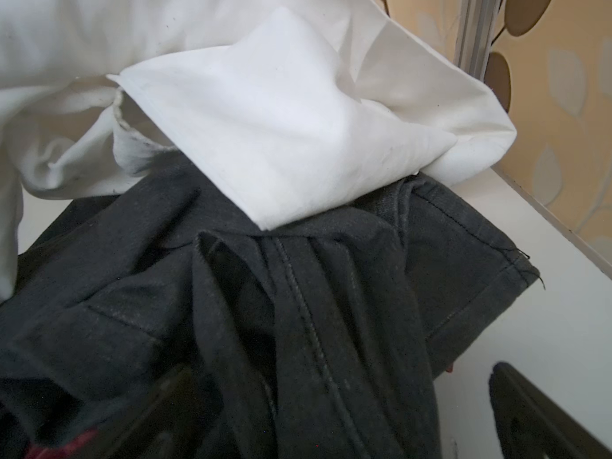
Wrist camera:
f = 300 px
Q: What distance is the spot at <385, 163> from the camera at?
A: 14.5 centimetres
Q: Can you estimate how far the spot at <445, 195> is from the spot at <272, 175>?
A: 11.4 centimetres
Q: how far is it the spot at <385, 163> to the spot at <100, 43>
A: 14.4 centimetres
